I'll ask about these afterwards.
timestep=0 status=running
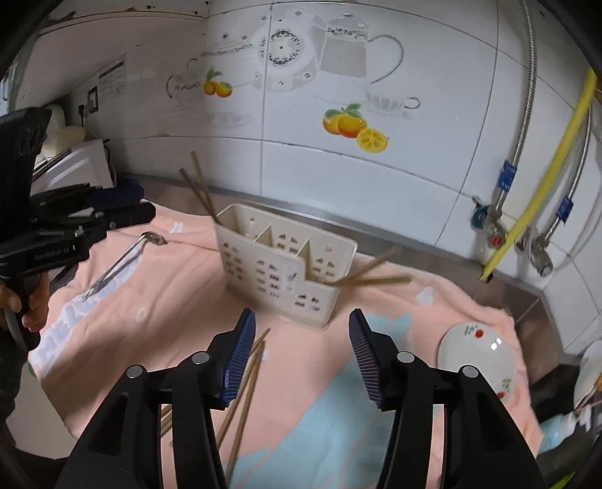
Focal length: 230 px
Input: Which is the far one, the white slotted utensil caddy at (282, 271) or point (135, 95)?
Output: Point (135, 95).
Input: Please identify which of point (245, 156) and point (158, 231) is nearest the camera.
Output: Point (245, 156).
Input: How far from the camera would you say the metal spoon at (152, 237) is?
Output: 17.0 inches.
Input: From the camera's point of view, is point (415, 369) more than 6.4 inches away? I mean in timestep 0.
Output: No.
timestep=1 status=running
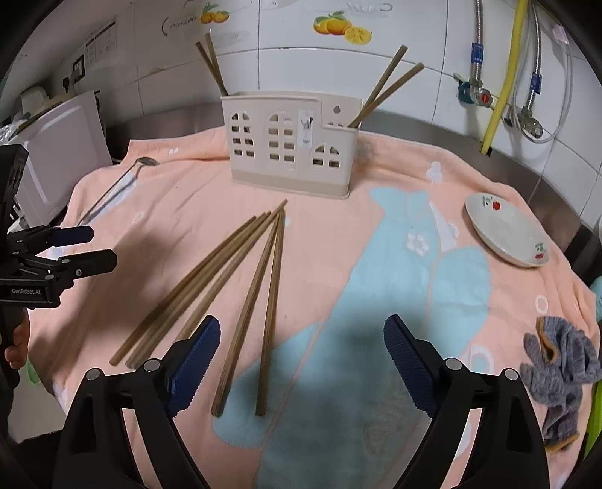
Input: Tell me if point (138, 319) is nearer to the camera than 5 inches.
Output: No.
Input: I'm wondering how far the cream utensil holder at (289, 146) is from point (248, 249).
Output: 6.0 inches.
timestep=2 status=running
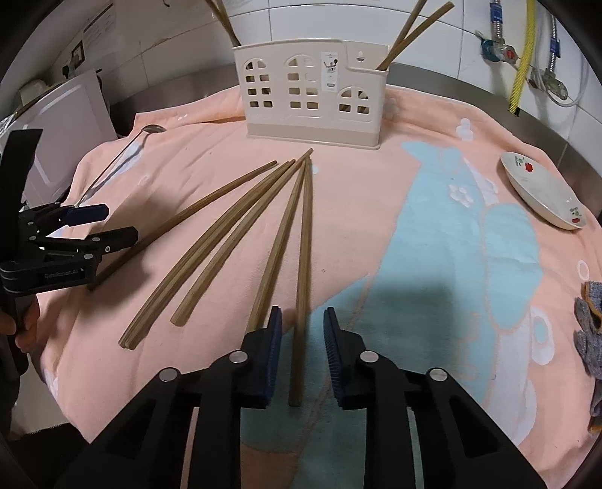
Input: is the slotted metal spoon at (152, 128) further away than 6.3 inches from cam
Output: Yes.
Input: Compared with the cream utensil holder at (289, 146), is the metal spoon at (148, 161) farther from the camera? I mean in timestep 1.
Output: Yes.
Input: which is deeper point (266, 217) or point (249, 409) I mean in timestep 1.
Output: Point (266, 217).
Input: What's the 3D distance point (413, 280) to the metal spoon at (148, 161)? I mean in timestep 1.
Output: 20.1 inches.
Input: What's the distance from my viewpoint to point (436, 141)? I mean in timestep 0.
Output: 10.1 inches.
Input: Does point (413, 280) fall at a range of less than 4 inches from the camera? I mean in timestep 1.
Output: No.
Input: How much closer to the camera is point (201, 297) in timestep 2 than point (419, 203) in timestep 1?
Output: 7.4 inches.
